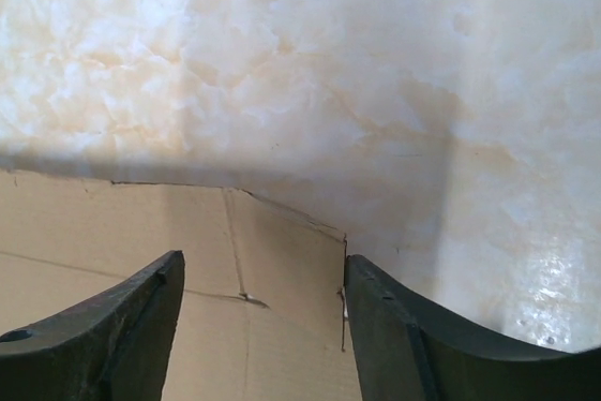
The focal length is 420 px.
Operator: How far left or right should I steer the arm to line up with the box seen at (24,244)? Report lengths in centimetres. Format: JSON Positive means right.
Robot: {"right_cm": -14.6}
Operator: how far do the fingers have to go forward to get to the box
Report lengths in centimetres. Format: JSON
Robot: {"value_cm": 6.7}
